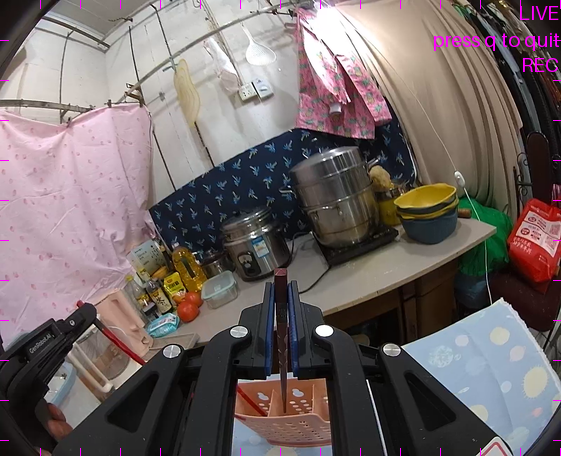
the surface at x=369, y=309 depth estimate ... 679 mm
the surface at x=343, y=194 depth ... 679 mm
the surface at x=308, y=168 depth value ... 691 mm
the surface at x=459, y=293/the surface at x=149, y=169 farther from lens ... the surface at x=149, y=169
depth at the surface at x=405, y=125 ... 811 mm
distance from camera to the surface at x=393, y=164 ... 897 mm
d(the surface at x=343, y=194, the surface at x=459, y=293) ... 751 mm
